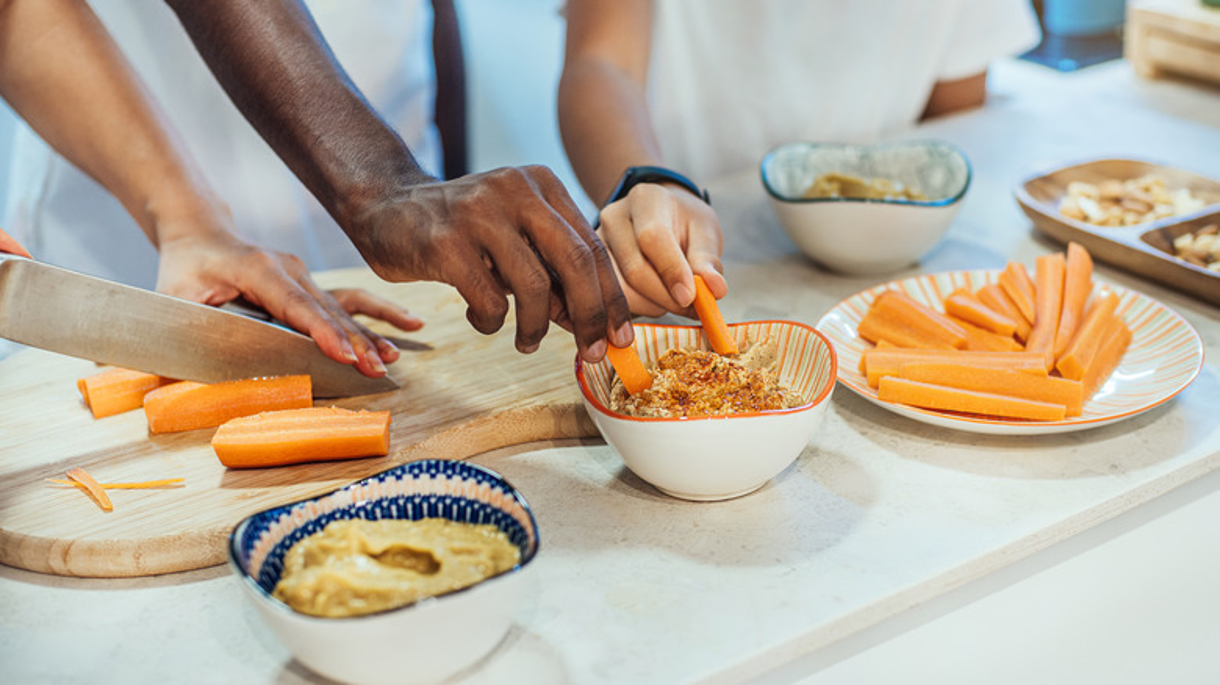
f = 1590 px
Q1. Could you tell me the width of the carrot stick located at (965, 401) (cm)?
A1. Close to 1.1 cm.

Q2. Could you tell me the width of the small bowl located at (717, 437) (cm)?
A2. Close to 10.8 cm.

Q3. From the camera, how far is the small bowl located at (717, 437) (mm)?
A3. 723 mm from the camera.

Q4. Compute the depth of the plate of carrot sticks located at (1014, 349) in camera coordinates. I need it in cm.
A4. I'd estimate 86.0 cm.

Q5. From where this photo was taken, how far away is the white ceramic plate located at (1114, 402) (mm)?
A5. The depth is 819 mm.

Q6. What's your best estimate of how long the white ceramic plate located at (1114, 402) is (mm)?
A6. Looks like 205 mm.

